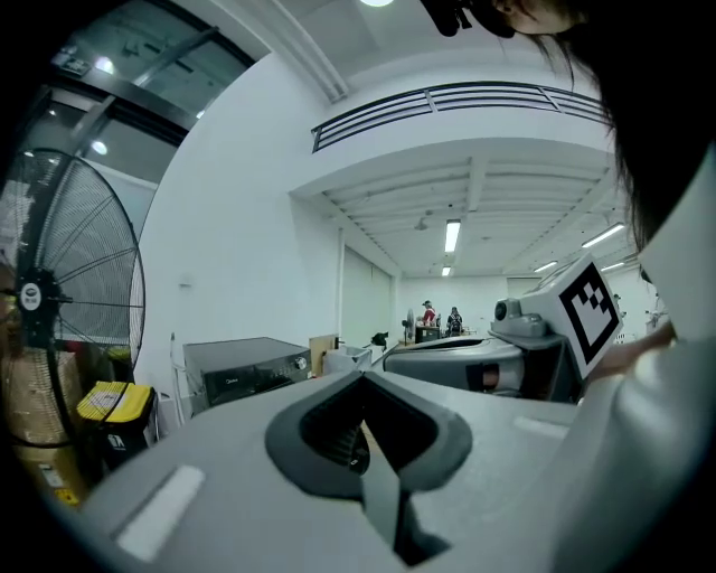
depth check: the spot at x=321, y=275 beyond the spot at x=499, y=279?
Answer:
no
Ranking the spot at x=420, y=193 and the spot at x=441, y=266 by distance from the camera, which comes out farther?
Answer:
the spot at x=441, y=266
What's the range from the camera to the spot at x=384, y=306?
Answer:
5.16 m
